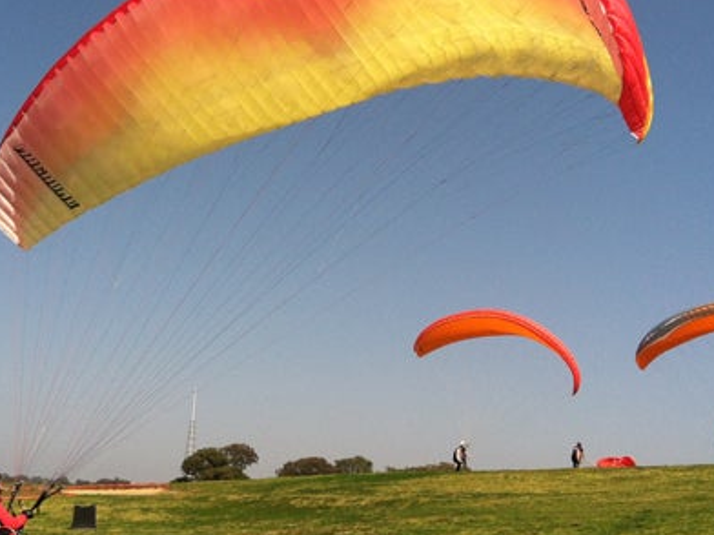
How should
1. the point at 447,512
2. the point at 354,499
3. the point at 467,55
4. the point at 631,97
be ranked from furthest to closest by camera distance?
1. the point at 354,499
2. the point at 447,512
3. the point at 467,55
4. the point at 631,97

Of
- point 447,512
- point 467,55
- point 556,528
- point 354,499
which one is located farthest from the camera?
point 354,499

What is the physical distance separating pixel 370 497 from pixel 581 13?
16.2m

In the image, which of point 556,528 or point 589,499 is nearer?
point 556,528

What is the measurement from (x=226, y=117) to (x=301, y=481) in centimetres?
1944

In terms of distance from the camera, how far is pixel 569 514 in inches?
698

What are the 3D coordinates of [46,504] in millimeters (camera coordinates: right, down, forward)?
(-9069, 6954, 23800)

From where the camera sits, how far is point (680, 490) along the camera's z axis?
20.8 meters

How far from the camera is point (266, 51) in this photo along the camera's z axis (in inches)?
423

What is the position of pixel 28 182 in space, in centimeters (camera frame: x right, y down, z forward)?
(-471, -122, 1165)

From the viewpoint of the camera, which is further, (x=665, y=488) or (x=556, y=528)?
(x=665, y=488)

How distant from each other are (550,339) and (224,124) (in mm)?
18214

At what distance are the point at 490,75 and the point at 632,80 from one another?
2659 mm

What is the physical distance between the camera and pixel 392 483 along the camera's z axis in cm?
2573

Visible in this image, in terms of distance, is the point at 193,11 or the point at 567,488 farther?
the point at 567,488

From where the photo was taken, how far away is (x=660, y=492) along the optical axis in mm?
20612

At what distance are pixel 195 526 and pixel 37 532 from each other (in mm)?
3645

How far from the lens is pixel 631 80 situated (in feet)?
29.4

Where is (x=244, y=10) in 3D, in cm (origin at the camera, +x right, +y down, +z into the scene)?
(-141, -322, 1043)

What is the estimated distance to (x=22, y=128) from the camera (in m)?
11.3

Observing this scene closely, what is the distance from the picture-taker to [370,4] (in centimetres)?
1043

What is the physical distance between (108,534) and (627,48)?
14.7 m

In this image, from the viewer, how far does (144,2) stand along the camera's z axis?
34.5 ft
